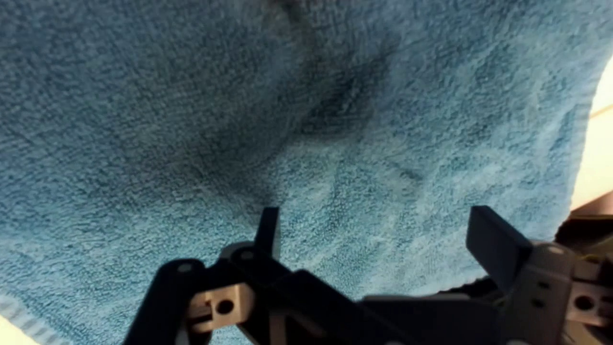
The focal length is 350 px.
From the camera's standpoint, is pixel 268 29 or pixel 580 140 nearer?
pixel 268 29

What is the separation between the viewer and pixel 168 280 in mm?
102

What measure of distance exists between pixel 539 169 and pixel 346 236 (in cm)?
12.3

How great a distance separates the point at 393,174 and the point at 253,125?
0.076 metres

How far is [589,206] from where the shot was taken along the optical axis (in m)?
0.261

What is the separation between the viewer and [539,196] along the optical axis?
0.740 feet

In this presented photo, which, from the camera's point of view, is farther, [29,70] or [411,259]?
[411,259]

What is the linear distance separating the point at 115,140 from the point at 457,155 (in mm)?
157

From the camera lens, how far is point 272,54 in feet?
0.424

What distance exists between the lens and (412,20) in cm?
13.5

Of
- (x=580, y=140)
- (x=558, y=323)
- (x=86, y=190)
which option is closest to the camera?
(x=558, y=323)

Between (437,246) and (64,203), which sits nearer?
(64,203)

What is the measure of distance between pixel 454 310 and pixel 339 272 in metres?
0.129

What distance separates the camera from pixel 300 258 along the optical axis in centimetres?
20.0

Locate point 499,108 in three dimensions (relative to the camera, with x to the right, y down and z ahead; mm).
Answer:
(93, -32, 171)

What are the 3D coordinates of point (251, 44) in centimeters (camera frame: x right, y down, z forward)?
(-2.1, -4.6, 12.5)

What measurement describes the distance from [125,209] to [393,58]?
0.425 feet

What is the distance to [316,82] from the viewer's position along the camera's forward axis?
0.141 m

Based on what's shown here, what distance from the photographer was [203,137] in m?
0.142

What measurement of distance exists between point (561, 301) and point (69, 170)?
0.542ft

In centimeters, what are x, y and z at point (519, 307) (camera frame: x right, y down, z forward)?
(5.0, 3.1, 8.3)

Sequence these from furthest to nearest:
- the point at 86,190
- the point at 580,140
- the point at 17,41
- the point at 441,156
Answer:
the point at 580,140 → the point at 441,156 → the point at 86,190 → the point at 17,41

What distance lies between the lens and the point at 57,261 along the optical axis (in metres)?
0.160
